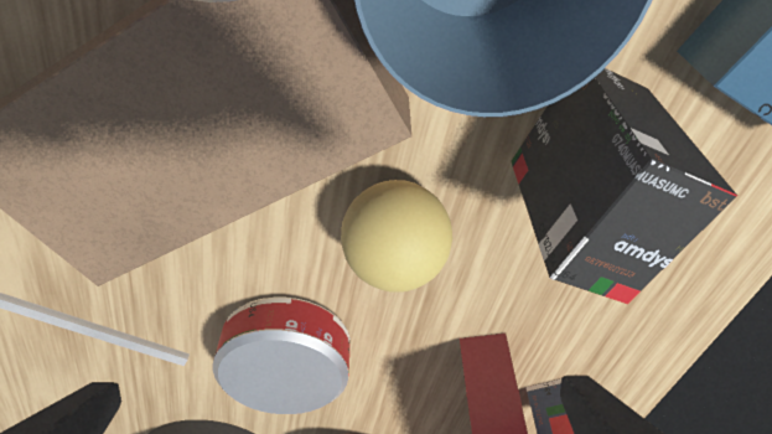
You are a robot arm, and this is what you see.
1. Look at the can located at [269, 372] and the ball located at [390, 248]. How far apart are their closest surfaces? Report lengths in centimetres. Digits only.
6
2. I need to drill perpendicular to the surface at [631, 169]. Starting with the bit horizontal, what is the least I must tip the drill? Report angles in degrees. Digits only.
0
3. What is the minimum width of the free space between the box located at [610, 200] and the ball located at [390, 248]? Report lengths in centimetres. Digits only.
4
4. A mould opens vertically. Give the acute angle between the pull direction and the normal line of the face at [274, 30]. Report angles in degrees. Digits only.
0
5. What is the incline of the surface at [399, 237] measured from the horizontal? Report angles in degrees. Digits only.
38
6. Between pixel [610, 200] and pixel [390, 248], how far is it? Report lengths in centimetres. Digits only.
10
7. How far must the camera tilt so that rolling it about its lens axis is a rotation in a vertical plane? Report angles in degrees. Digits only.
52
